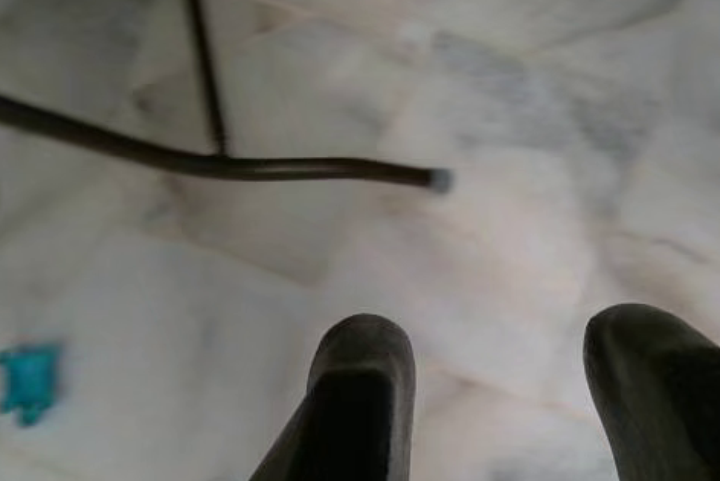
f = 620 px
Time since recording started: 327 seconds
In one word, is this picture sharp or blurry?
Blurry
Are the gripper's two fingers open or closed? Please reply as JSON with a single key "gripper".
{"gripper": "open"}
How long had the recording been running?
The recording had been running for 327 seconds.
I'd like to know the width of the small blue toy located at (29, 379). Measure in millimeters. Roughly is fine. Say it as you would aloud.
sixty-five millimetres
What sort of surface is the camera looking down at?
A pale, marble-like floor
